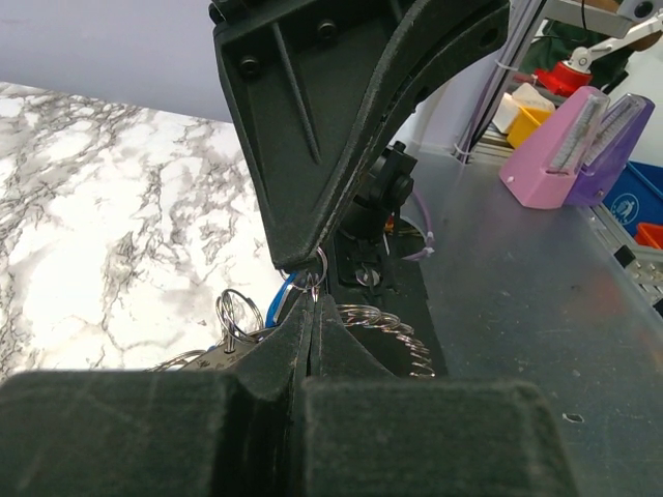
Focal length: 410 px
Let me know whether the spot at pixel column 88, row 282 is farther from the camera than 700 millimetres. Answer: No.
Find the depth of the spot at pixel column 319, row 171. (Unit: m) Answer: 0.133
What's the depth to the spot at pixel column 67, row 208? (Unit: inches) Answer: 18.5
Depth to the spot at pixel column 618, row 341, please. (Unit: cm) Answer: 53.8
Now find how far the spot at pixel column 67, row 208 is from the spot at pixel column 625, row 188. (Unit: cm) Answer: 226.1
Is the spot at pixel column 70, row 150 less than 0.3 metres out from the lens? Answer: No.
